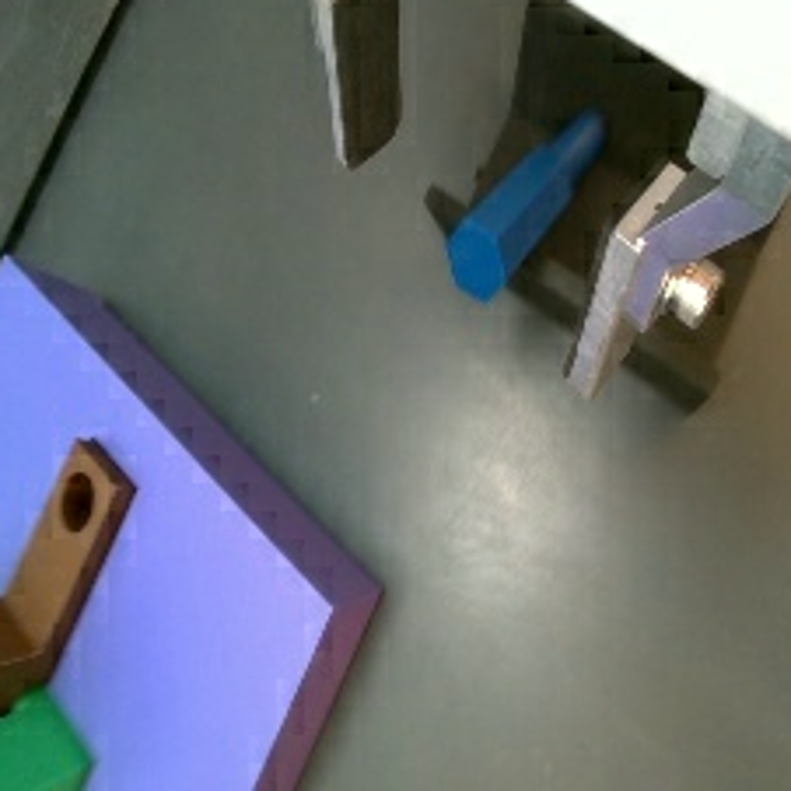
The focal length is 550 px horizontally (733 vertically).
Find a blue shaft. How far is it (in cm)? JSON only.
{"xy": [491, 243], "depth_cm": 17.3}
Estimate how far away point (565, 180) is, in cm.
20.7
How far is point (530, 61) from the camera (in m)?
0.25
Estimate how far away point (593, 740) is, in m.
0.22
